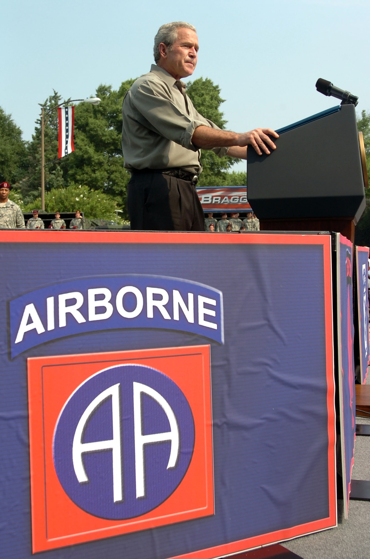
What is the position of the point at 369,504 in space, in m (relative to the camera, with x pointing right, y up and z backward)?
(0.71, -0.87, -2.18)

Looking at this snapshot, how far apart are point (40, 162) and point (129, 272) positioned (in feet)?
206

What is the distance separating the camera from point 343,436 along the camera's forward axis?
6.52 feet

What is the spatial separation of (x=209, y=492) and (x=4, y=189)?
30.8 feet

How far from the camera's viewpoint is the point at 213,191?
26.3 meters

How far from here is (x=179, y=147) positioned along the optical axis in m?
2.48

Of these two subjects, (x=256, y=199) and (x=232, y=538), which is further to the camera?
(x=256, y=199)

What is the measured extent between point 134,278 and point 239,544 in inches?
33.7

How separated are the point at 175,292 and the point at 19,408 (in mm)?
497

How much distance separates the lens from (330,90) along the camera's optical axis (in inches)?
102

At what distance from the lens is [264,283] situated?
1.74m

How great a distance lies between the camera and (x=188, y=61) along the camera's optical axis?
8.29ft

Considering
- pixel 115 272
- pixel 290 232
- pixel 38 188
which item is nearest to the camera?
pixel 115 272

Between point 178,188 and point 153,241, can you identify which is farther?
point 178,188

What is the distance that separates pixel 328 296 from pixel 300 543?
826 millimetres

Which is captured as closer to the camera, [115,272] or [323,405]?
[115,272]

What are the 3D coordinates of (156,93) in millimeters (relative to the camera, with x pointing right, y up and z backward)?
(-115, 756, -2287)

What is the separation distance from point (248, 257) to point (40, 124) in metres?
69.2

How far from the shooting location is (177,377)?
1558 millimetres

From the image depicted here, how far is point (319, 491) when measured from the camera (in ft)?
6.09

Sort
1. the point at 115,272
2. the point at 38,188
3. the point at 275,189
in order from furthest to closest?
the point at 38,188 → the point at 275,189 → the point at 115,272

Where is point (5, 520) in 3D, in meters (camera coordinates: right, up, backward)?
(-0.42, -0.56, -1.32)

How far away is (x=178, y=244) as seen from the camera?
1.57 meters
